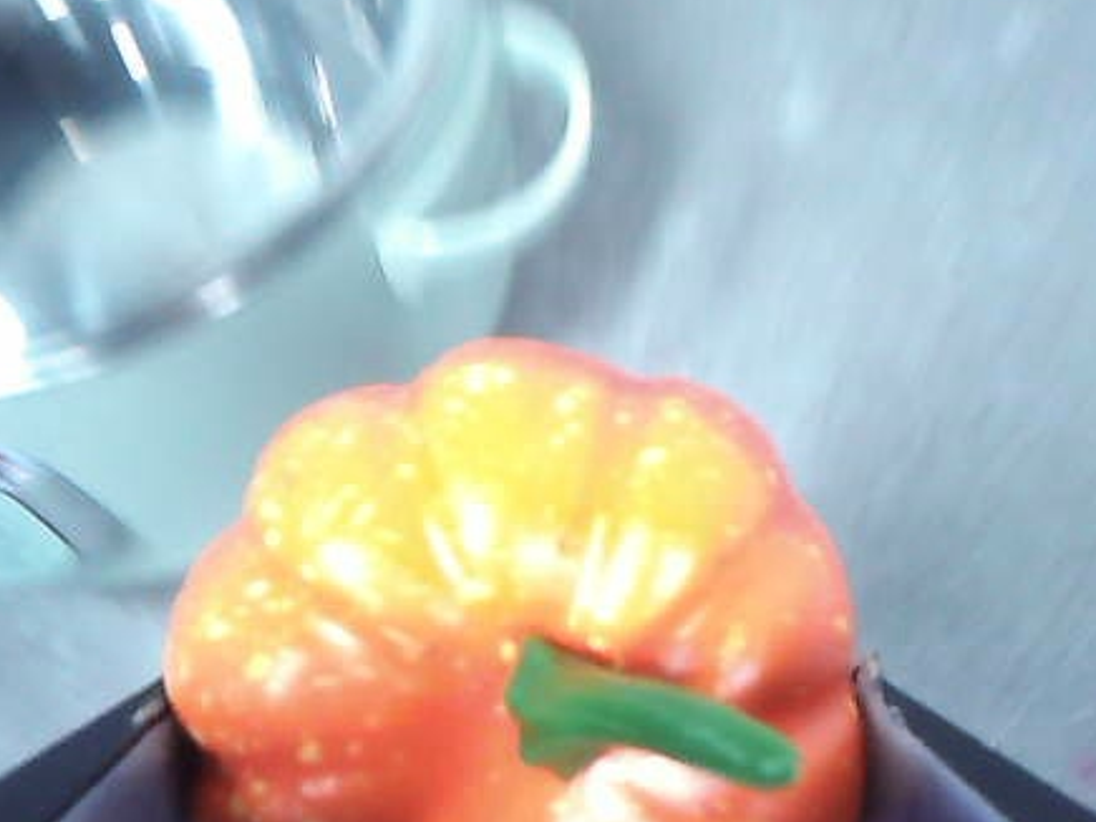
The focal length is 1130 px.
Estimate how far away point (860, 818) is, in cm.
11.2
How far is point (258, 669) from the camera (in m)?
0.100
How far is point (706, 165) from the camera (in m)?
0.422
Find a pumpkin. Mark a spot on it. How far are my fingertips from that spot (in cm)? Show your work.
Where the fingertips would meet: at (522, 699), depth ≈ 13.4 cm
Pumpkin: at (515, 699), depth ≈ 9.7 cm
Forward = object depth - fingertip depth = 9.7 - 13.4 = -3.7 cm
Right of the fingertips ≈ -0.1 cm
Down from the fingertips ≈ -0.7 cm
Distance = sqrt(forward^2 + right^2 + down^2) = sqrt((-3.7)^2 + (-0.1)^2 + (-0.7)^2) = 3.8 cm
